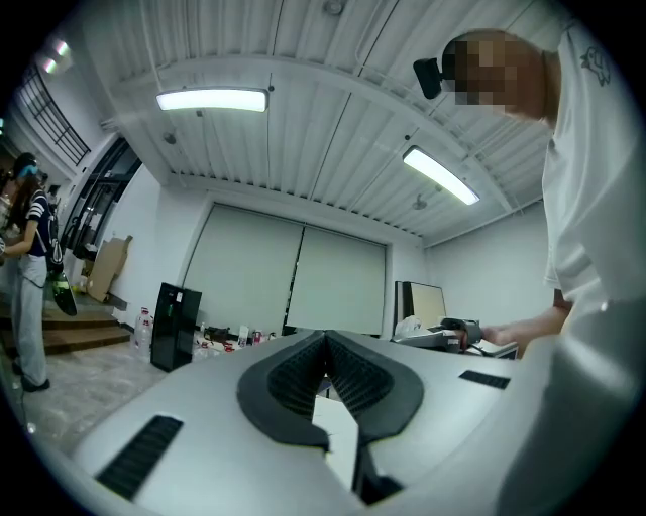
Comparing point x=445, y=156 with point x=442, y=205, the object at greater depth is point x=442, y=205.
Of point x=271, y=298 and point x=227, y=145, the camera is closer to point x=227, y=145.
The z-distance from the camera to point x=304, y=185 is 2.4 m.
The range from the camera to point x=293, y=159 is 1.9 m.
From the lens, point x=417, y=241 is about 3.3 m away.
distance from point x=271, y=298 to point x=442, y=205 is roughly 3.3 m
